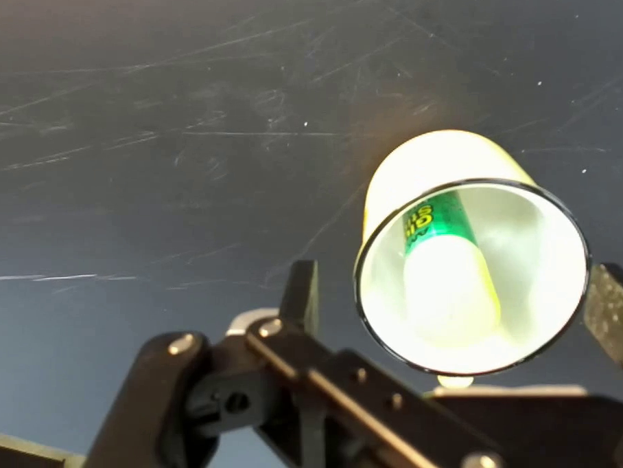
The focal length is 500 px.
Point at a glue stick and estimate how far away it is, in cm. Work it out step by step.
Location: (451, 300)
Edges: (404, 286), (484, 259)
Span in the image = sqrt((484 - 404)**2 + (286 - 259)**2) = 84 px
Actual span ~ 3.2 cm
Depth = focal length * actual span / span in the image = 500 * 3.2 / 84 = 19.0 cm
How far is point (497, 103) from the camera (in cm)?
25.8
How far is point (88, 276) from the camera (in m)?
0.308
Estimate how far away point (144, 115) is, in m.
0.262
